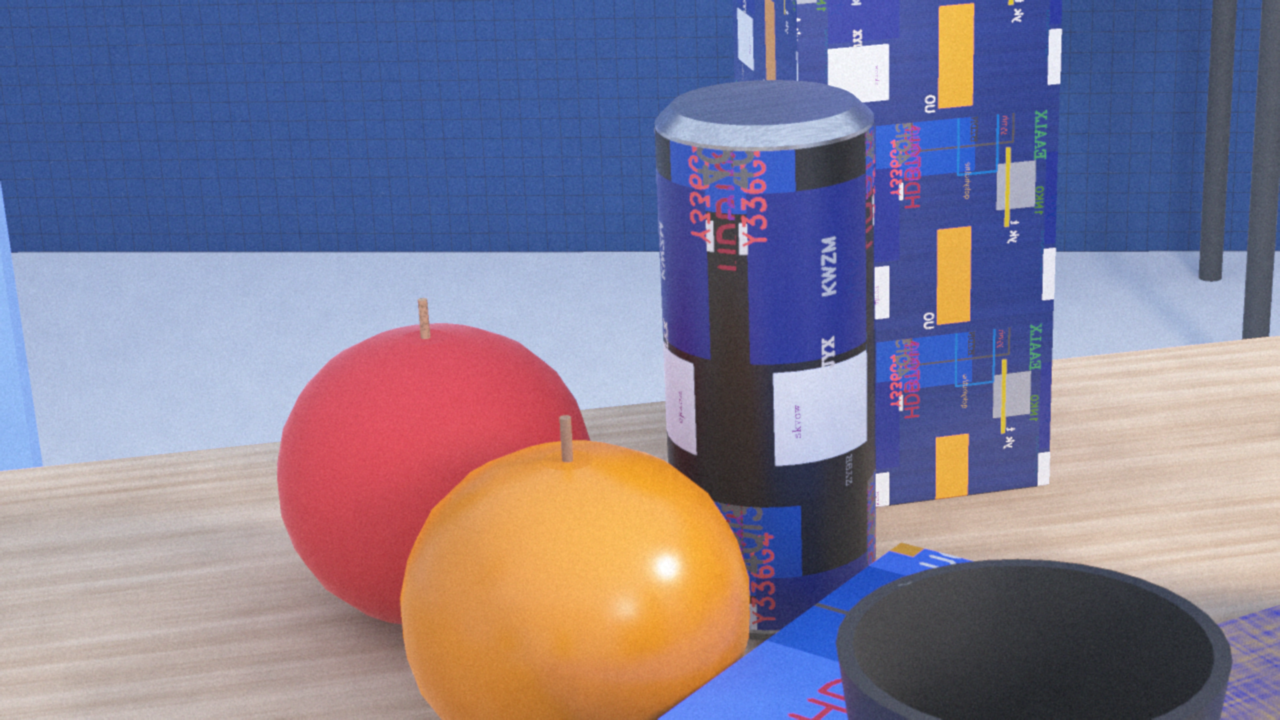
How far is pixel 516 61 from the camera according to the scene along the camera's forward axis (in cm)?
279.0

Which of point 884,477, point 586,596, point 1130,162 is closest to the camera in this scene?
point 586,596

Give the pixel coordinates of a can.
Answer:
(773, 327)

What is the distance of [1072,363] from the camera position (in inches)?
28.51

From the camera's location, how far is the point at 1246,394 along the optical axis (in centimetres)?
69.2

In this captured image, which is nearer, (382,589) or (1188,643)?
(1188,643)

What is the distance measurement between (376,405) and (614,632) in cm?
10.7

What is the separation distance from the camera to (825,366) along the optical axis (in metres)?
0.524

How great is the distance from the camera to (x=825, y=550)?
541mm

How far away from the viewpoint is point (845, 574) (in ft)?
1.794

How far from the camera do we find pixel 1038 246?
23.84 inches

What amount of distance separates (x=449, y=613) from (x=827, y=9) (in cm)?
20.1

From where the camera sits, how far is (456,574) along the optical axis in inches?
18.27

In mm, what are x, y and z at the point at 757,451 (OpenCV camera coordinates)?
(29, 22, 529)

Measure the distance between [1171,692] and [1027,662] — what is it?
0.030m

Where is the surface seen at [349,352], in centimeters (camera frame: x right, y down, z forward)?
(-7.4, -0.2, 55.4)

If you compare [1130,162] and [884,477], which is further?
[1130,162]

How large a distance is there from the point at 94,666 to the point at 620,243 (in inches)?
91.39
